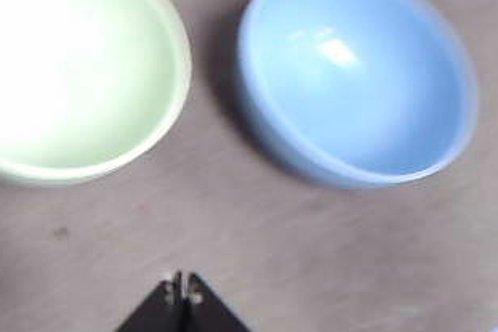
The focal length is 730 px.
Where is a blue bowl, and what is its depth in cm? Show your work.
Position in the image: (356, 72)
Edges: (236, 75), (473, 75)
Span in the image = 473 - 236 = 237 px
Real span: about 14.1 cm
Depth = focal length * real span / span in the image = 730 * 14.1 / 237 = 43.4 cm
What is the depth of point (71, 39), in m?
0.402
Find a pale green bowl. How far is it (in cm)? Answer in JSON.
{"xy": [42, 53], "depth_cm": 39.6}
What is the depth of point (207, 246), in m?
0.385
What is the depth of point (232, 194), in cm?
40.3
